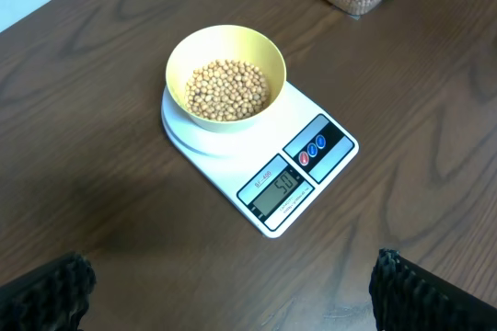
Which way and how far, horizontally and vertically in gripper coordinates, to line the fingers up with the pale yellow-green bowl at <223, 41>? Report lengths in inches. 0.5 to the left; 2.0 up
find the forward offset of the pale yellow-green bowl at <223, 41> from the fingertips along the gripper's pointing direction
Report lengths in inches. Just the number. 11.1
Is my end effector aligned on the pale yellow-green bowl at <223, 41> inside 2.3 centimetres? No.
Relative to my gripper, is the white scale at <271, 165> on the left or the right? right
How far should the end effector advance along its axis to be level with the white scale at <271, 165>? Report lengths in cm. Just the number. 22.0
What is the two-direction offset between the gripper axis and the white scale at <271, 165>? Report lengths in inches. 1.6 to the right; 2.7 down
